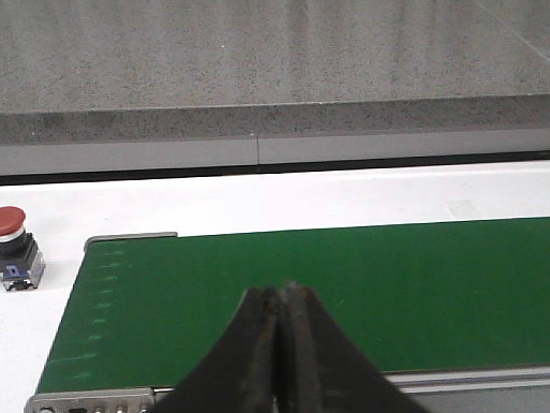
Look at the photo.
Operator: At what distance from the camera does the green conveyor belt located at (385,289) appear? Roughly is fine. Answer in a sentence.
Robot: The range from the camera to the green conveyor belt located at (385,289) is 40 cm.
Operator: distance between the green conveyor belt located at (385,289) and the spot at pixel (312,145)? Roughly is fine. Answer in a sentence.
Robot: The straight-line distance between the green conveyor belt located at (385,289) and the spot at pixel (312,145) is 28 cm.
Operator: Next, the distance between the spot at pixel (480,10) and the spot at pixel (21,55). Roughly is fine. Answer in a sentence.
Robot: The segment joining the spot at pixel (480,10) and the spot at pixel (21,55) has a length of 70 cm.
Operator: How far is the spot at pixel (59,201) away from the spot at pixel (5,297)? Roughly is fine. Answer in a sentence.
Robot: Taking depth into account, the spot at pixel (59,201) and the spot at pixel (5,297) are 15 cm apart.
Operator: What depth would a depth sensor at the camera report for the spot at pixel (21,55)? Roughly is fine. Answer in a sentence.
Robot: In this image, the depth of the spot at pixel (21,55) is roughly 74 cm.
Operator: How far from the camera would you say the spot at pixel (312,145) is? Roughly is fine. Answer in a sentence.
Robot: The spot at pixel (312,145) is at a depth of 64 cm.
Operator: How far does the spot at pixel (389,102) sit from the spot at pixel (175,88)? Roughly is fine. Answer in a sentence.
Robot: The direct distance between the spot at pixel (175,88) and the spot at pixel (389,102) works out to 26 cm.
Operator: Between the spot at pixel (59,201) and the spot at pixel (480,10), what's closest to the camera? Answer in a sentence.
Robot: Between the spot at pixel (480,10) and the spot at pixel (59,201), the nearer to the camera turns out to be the spot at pixel (59,201).
